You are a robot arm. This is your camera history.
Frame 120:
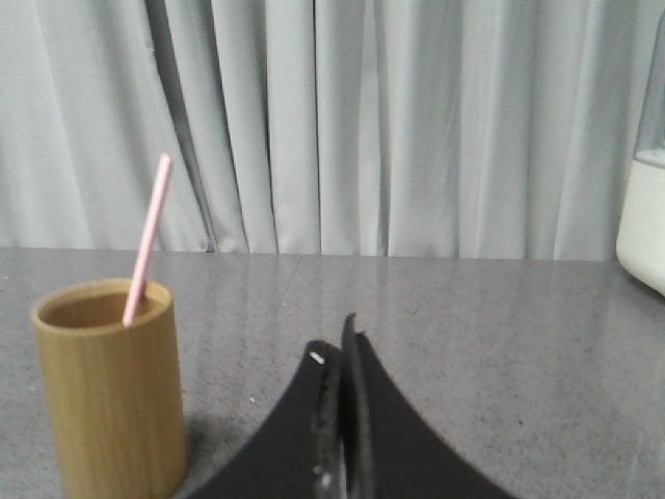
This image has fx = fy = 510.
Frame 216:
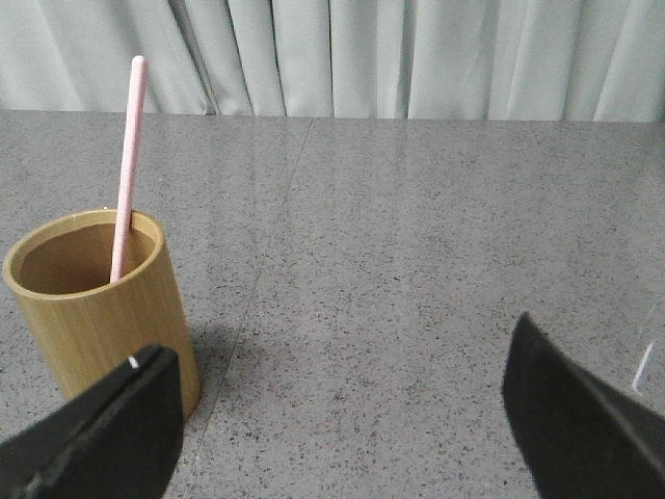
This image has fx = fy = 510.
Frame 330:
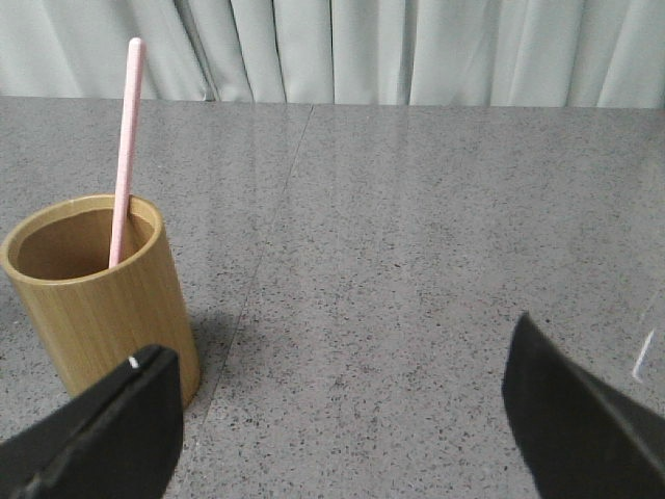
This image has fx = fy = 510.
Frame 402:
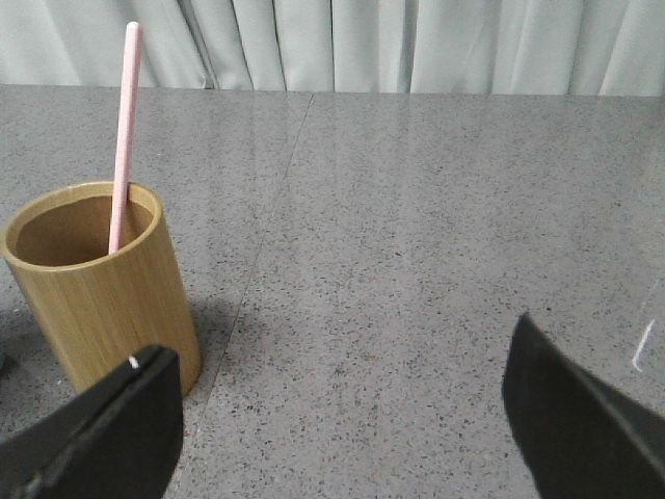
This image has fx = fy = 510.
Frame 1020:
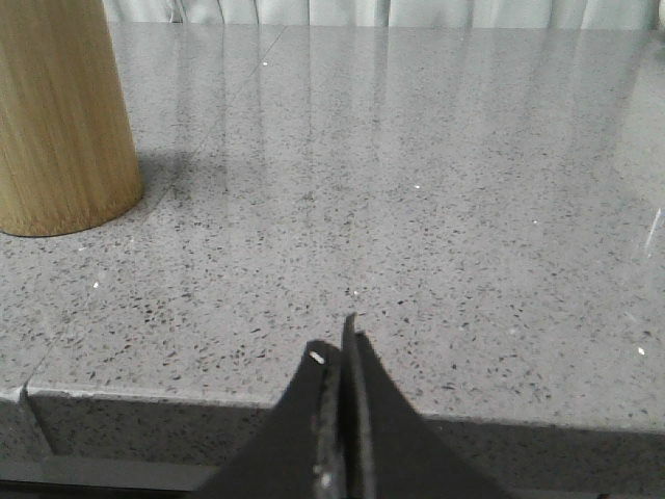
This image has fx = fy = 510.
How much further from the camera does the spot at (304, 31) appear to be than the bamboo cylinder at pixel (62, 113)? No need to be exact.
About 44 cm further away.
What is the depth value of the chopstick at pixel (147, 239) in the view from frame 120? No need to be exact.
About 36 cm.
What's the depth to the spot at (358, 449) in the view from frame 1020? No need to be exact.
The depth is 8 cm.
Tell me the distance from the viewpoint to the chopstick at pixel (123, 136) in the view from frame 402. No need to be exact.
It's about 29 cm away.
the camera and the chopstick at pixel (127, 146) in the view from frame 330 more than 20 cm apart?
yes
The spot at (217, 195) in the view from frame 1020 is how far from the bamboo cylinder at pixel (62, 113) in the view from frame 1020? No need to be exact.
About 9 cm, straight-line.
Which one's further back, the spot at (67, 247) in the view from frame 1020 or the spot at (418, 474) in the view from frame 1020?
The spot at (67, 247) in the view from frame 1020 is further.
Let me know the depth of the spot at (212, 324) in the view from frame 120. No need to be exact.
The depth is 59 cm.
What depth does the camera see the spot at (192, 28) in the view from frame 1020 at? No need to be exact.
Around 69 cm.
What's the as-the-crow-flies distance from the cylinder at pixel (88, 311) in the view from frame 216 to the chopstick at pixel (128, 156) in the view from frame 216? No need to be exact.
They're about 9 cm apart.
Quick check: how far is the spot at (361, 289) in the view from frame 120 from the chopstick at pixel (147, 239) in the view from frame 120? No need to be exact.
The distance is about 38 cm.
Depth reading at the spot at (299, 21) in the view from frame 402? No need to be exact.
The spot at (299, 21) in the view from frame 402 sits about 69 cm away.
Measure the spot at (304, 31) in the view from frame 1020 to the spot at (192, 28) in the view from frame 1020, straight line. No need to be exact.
Looks like 15 cm.
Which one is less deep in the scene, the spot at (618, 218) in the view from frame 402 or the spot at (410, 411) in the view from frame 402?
The nearer one is the spot at (410, 411) in the view from frame 402.
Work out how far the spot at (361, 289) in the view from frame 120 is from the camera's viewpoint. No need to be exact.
It's roughly 69 cm from the lens.
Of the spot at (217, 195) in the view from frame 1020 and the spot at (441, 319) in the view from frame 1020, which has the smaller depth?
It's the spot at (441, 319) in the view from frame 1020.
